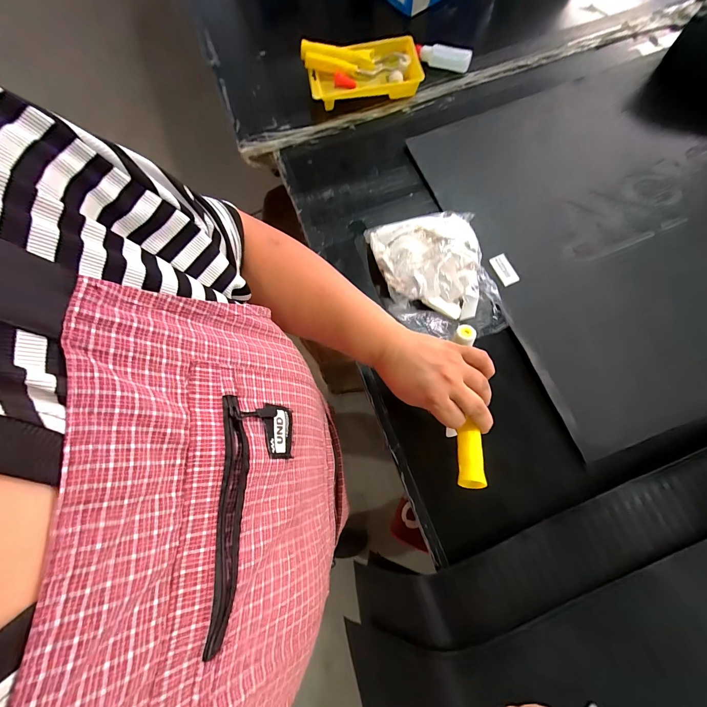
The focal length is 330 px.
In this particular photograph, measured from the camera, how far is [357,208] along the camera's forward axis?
21.99 inches

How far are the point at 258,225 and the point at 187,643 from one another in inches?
13.32

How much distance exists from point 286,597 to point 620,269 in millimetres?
610

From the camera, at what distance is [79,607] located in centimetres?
13.4

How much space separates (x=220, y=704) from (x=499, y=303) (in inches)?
17.97

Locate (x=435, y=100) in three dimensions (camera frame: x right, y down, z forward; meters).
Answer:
(0.146, -0.452, 0.593)

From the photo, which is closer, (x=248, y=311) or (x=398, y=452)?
(x=248, y=311)

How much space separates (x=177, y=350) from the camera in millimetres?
192

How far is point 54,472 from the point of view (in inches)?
5.37

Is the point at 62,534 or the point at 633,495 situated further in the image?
the point at 633,495

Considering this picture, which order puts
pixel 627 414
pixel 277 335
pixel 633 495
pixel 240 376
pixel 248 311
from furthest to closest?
1. pixel 627 414
2. pixel 633 495
3. pixel 277 335
4. pixel 248 311
5. pixel 240 376

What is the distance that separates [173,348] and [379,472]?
1166mm

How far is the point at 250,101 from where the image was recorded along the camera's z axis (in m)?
0.745

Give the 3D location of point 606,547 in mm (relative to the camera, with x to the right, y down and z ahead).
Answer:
(306, 235, 401)

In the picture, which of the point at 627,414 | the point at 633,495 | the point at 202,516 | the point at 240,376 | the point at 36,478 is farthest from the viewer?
the point at 627,414

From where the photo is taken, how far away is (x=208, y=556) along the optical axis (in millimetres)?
178

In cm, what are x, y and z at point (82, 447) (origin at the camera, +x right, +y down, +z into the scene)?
(-11.8, 4.1, 14.4)

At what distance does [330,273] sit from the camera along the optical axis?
362mm

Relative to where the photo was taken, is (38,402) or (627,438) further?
(627,438)

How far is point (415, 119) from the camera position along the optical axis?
585 millimetres

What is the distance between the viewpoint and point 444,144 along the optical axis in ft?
1.889

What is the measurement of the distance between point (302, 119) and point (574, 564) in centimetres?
79.0

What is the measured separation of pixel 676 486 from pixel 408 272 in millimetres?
436
